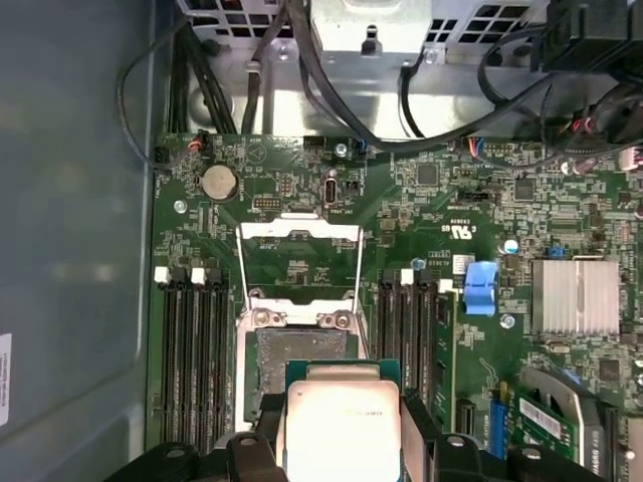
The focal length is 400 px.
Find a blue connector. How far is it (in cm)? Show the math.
Position in the image: (482, 286)
Edge pixels: (479, 314), (481, 261)
Span in the image = sqrt((481 - 479)**2 + (314 - 261)**2) = 53 px
Actual span ~ 3.1 cm
Distance = focal length * actual span / span in the image = 400 * 3.1 / 53 = 23.4 cm
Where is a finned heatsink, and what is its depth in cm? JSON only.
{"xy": [575, 295], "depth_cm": 22.2}
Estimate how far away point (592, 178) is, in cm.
23.7
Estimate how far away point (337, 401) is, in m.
0.148
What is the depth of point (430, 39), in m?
0.242
